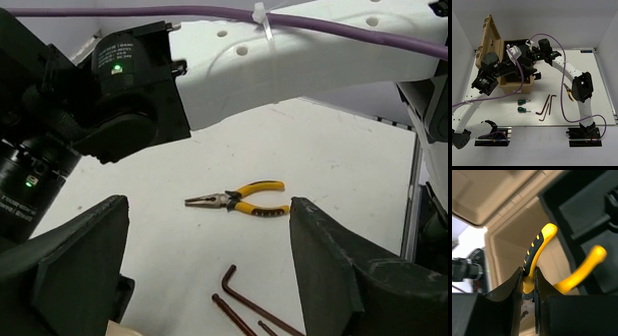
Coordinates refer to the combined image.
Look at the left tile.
**how far away is the table seen at 340,147 from the camera in this shot
[centimetres]**
72.6

**how far away is the label seen at 121,48 from the camera in this shot
[centimetres]**
26.9

**how far away is the point at 40,99 from the camera in this shot
[centimetres]**
24.7

**how far away is the point at 132,56 from the camera in this shot
[centimetres]**
26.2

**how far away is the point at 4,42 from the camera in this shot
[centimetres]**
22.8

